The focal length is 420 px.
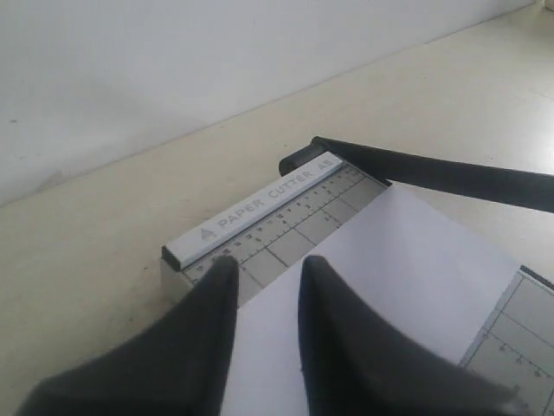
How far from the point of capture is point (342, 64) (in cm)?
55.9

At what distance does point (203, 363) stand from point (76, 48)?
11.88 inches

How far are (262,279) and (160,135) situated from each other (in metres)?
0.208

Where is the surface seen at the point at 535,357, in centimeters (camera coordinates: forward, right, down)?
(24.3, 14.7, 9.5)

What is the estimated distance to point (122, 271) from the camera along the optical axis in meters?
0.297

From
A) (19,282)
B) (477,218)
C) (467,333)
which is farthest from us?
(477,218)

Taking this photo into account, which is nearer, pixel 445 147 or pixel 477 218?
pixel 477 218

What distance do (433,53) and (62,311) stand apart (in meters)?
0.615

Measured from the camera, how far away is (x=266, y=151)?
1.392ft

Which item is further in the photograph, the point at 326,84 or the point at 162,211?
the point at 326,84

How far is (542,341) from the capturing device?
0.825 feet

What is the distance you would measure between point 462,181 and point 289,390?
0.185 m

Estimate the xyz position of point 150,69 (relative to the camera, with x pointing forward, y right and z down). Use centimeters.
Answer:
(35.7, -10.4, -9.9)

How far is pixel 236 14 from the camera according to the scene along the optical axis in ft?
1.265

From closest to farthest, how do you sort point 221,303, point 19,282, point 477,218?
point 221,303 < point 19,282 < point 477,218

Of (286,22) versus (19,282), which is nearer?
(19,282)

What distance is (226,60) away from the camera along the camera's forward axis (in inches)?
16.13

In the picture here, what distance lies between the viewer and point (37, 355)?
246mm

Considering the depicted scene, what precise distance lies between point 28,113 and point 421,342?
30.2 cm

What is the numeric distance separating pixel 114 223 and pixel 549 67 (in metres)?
0.680

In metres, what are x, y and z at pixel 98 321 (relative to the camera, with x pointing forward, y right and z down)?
(0.267, -0.110, 0.082)

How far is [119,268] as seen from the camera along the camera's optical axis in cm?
29.8

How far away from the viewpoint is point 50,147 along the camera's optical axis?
1.099 ft
